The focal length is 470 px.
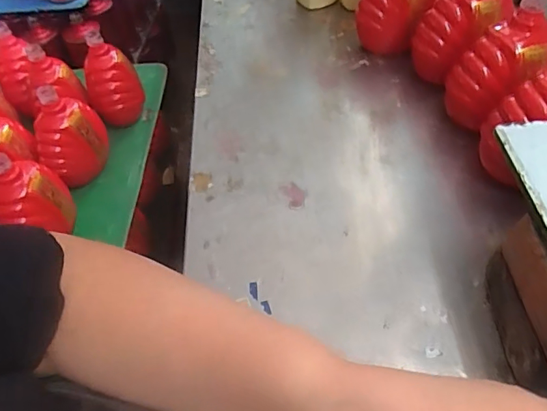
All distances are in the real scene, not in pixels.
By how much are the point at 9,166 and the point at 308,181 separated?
39.8 centimetres

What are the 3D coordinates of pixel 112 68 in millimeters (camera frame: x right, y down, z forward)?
(-285, -242, 825)

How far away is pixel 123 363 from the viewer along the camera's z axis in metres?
0.274

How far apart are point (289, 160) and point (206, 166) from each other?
10.6cm

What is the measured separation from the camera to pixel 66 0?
1.021 m

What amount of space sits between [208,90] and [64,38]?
570 millimetres

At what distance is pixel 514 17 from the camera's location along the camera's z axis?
0.516 m

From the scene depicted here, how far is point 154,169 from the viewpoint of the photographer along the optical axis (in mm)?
1011

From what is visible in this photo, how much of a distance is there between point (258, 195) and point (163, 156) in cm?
57.5

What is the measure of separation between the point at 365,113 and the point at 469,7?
18.3 centimetres

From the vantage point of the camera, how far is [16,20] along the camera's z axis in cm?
102.3

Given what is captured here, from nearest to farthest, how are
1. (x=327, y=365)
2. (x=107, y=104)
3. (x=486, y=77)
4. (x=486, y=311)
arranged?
(x=327, y=365), (x=486, y=311), (x=486, y=77), (x=107, y=104)

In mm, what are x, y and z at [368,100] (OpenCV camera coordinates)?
(135, -149, 666)

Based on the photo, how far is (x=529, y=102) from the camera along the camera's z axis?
0.478m

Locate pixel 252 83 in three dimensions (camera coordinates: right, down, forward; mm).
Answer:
(-32, -184, 706)

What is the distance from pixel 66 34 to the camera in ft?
3.425

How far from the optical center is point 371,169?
577mm

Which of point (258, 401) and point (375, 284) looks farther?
point (375, 284)

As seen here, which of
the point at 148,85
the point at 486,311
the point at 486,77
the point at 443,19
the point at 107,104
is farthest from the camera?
the point at 148,85

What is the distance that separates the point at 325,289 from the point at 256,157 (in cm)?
20.4

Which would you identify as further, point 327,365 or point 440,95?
point 440,95

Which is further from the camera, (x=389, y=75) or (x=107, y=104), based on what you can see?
(x=107, y=104)

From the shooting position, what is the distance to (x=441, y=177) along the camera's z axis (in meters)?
0.564
